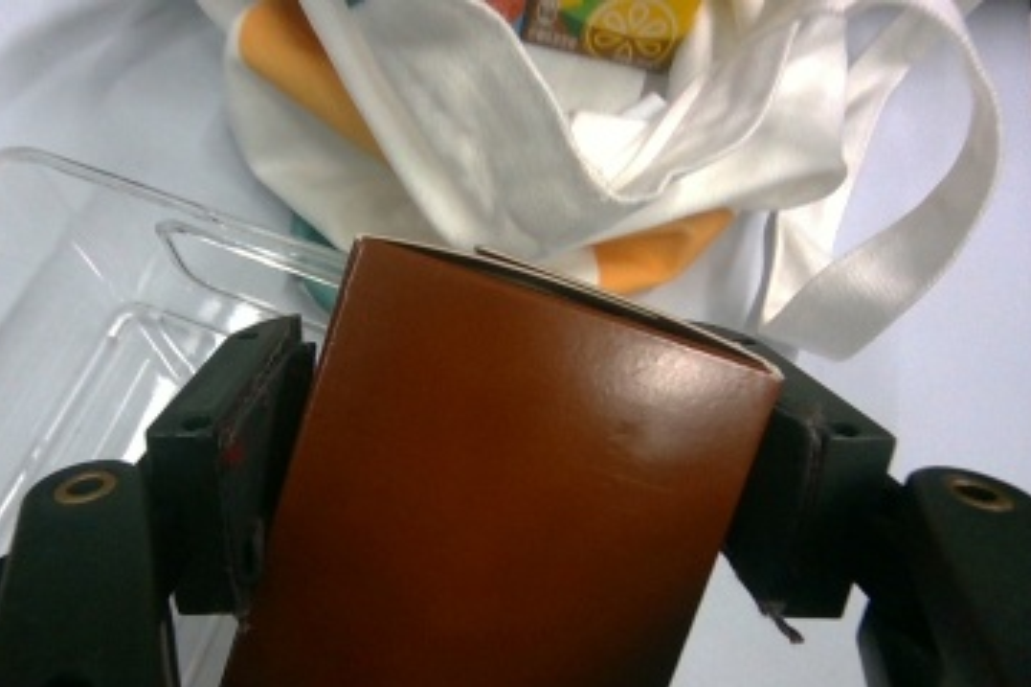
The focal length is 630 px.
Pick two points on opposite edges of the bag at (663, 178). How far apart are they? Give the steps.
Physical size ≈ 20.8 cm
Edge pixels: (262, 178), (995, 178)
Size in the image = 995 - 262 = 733 px
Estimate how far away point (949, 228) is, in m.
0.163
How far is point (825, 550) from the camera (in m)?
0.073
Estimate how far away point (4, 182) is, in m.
0.140
